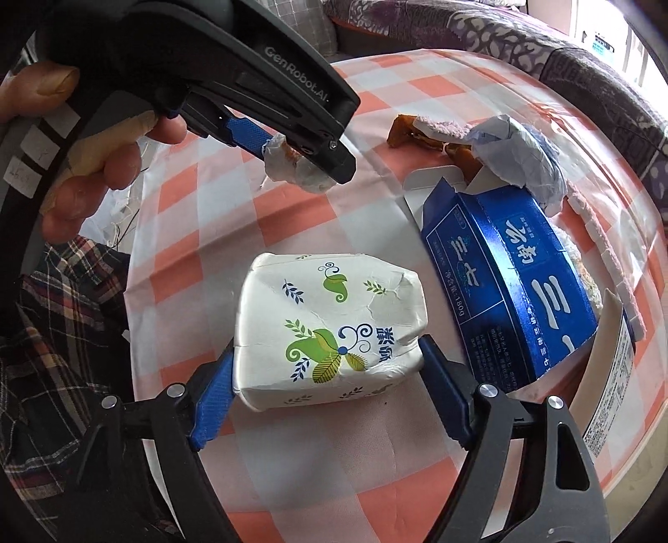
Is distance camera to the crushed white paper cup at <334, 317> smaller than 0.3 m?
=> yes
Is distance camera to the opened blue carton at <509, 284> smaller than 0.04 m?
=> no
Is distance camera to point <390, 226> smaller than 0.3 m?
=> yes
